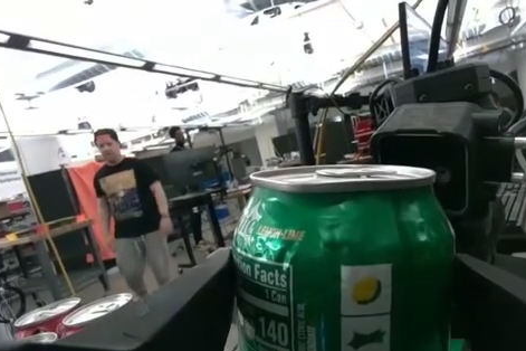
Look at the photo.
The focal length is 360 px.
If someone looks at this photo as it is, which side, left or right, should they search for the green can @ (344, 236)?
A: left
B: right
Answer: B
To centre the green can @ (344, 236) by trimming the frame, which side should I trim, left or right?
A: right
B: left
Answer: B
